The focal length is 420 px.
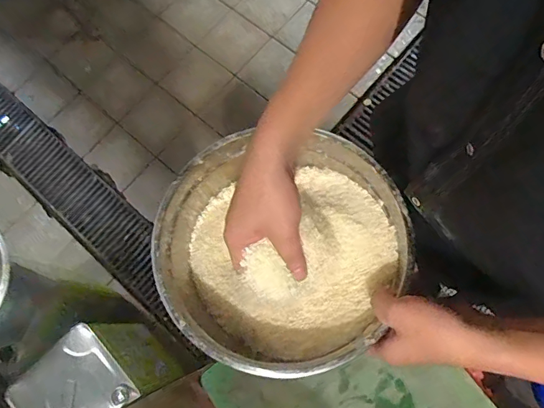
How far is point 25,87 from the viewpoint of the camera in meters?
1.554

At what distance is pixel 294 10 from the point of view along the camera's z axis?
5.406 ft

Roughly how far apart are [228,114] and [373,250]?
122.9 centimetres

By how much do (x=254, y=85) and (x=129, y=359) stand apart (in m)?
1.043

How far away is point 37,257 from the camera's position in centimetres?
139.6

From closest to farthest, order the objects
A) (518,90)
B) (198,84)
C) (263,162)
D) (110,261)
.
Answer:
(518,90) → (263,162) → (110,261) → (198,84)

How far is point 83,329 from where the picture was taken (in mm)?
1006

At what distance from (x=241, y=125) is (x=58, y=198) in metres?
0.714

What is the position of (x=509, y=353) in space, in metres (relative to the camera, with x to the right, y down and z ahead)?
(0.189, 0.119, 0.336)

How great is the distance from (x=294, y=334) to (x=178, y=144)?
1198 millimetres

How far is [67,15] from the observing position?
5.576ft

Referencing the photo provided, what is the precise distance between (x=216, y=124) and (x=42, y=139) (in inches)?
25.11

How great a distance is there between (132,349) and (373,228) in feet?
2.980

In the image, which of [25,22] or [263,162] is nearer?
[263,162]

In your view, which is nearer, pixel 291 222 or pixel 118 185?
pixel 291 222

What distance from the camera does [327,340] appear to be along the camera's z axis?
0.446m

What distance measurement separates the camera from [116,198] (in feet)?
4.904

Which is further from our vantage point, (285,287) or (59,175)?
(59,175)

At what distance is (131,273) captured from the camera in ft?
4.592

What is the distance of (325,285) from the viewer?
18.75 inches

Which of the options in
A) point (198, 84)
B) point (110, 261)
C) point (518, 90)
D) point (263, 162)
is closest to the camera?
point (518, 90)

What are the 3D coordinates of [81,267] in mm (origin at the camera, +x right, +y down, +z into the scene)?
(-634, 210, 1403)

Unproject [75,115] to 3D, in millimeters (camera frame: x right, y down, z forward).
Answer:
(-705, -315, 1513)
